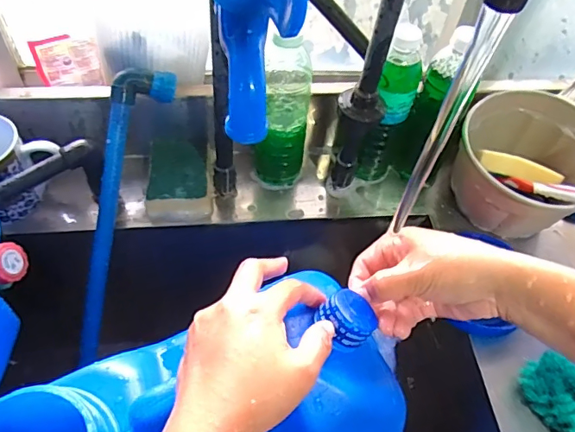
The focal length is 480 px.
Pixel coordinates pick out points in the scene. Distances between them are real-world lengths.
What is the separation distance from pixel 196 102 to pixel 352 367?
388 millimetres

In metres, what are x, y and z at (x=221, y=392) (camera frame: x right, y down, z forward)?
(-0.037, 0.100, 0.272)

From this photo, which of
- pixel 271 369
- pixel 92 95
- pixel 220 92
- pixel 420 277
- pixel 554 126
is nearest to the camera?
pixel 271 369

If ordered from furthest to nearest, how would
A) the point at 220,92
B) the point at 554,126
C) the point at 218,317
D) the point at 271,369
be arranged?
1. the point at 554,126
2. the point at 220,92
3. the point at 218,317
4. the point at 271,369

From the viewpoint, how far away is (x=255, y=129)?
0.229 meters

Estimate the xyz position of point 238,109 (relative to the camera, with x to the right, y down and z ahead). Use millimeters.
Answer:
(-22, -49, 222)

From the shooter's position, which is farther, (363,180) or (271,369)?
(363,180)

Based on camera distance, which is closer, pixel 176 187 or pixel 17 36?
pixel 176 187

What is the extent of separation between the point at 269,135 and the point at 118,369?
30.4cm

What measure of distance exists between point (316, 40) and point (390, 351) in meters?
0.466

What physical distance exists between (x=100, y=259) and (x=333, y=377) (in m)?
0.344

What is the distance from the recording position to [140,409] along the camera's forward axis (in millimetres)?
323

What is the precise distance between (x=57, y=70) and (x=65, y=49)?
30 millimetres

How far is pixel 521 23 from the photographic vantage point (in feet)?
2.109

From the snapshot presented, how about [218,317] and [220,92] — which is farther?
[220,92]

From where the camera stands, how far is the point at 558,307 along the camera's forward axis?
31.4 centimetres

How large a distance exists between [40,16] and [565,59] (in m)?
0.736

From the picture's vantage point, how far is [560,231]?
62.0 centimetres

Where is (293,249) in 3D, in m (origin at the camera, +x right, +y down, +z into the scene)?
(0.008, 0.045, 0.654)

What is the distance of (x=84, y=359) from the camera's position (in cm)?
58.0

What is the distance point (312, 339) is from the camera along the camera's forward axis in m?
0.310

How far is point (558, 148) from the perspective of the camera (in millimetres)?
618

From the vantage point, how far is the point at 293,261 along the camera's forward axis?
0.662m
